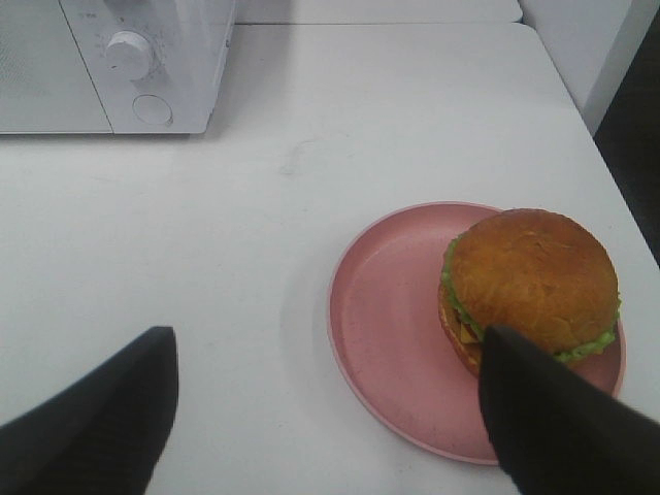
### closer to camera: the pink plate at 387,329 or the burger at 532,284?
burger

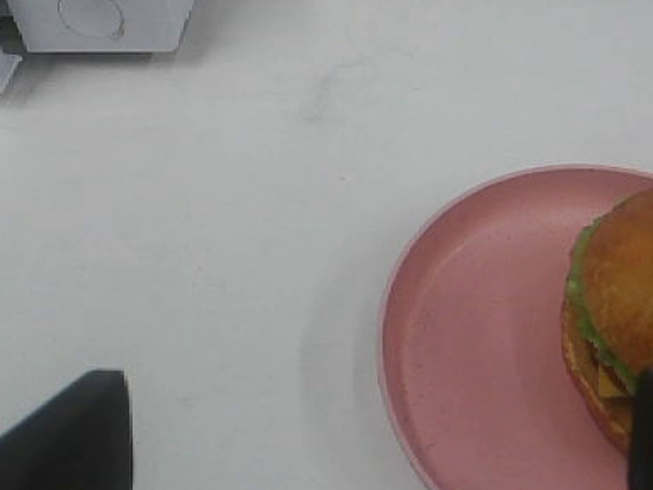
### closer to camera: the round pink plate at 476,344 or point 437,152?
round pink plate at 476,344

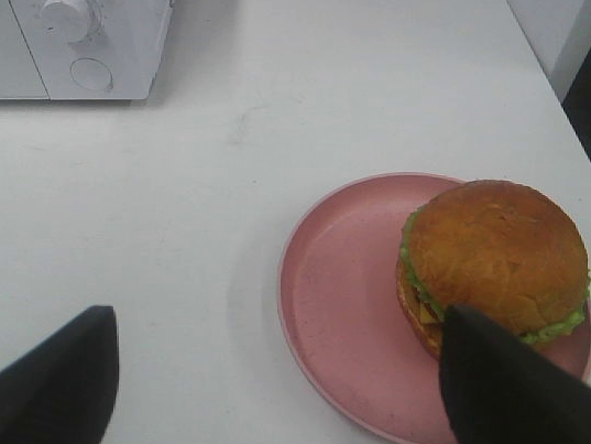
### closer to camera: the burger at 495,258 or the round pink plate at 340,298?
burger

